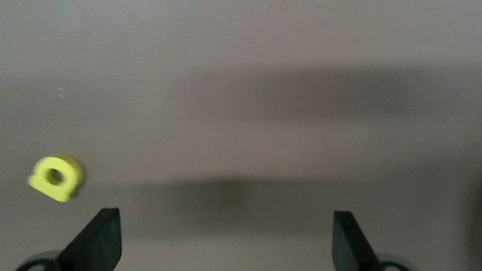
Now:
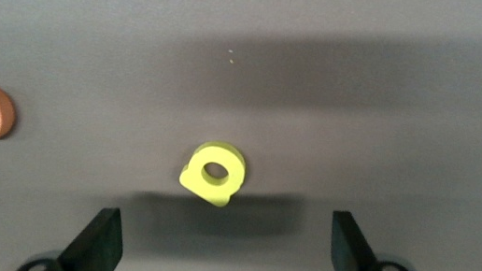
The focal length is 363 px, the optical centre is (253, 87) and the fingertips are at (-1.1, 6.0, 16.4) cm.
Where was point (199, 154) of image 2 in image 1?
[41, 163]
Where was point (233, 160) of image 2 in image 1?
[67, 166]
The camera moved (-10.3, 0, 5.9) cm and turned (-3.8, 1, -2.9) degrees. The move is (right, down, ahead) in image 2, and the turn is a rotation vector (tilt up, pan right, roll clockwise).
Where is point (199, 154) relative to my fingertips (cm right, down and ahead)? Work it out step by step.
Same point in image 1: (41, 163)
Lens distortion: small
Corrected for the turn = (41, 163) rotated by (3.8, -1, 2.9) degrees = (32, 128)
Shift in x = 32 − 199 = -167 px
Pixels from centre = 32 − 253 = -221 px
Depth = (focal length × move right − pixels from centre × move ahead) / shift = (363 × (-10.3) − (-221) × 5.9) / (-167) = (-3738.9 − (-1303.9)) / (-167) = -2435 / (-167) = 14.6 cm
Right of the camera = (x − centre x) × depth / focal length = (199 − 253) × 14.6 / 363 = -2.2 cm
Down from the camera = (y − centre y) × depth / focal length = (154 − 87) × 14.6 / 363 = 2.7 cm
From the fingertips = (right, down, depth) − fingertips = (-2.2, 2.7, 14.6) − (-1.1, 6.0, 16.4) = (-1.1, -3.3, -1.8) cm
Between the fingers? no
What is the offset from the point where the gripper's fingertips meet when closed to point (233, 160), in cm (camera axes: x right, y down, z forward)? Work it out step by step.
Same point in image 1: (67, 166)
Lens distortion: small
Corrected for the turn = (67, 166) rotated by (3.8, -1, 2.9) degrees = (58, 132)
Shift in x = 58 − 233 = -175 px
Pixels from centre = 58 − 253 = -195 px
Depth = (focal length × move right − pixels from centre × move ahead) / shift = (363 × (-10.3) − (-195) × 5.9) / (-175) = (-3738.9 − (-1150.5)) / (-175) = -2588.4 / (-175) = 14.8 cm
Right of the camera = (x − centre x) × depth / focal length = (233 − 253) × 14.8 / 363 = -0.8 cm
Down from the camera = (y − centre y) × depth / focal length = (160 − 87) × 14.8 / 363 = 3.0 cm
From the fingertips = (right, down, depth) − fingertips = (-0.8, 3.0, 14.8) − (-1.1, 6.0, 16.4) = (0.3, -3.0, -1.6) cm
Between the fingers? no
